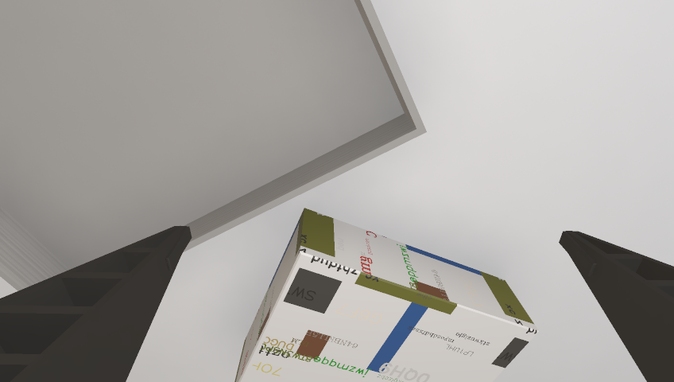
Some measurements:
(1) Is the tray at (180, 117) farther from the camera than the spot at (483, 293)?
Solution: Nope
(2) distance from camera to the spot at (465, 60)? Round it.
Solution: About 17 centimetres
(3) For this image, is the spot at (318, 224) less than 50 centimetres away from the camera?
Solution: Yep
(4) How far off is the spot at (465, 60) from the box at (378, 313)? Round it.
Solution: About 13 centimetres
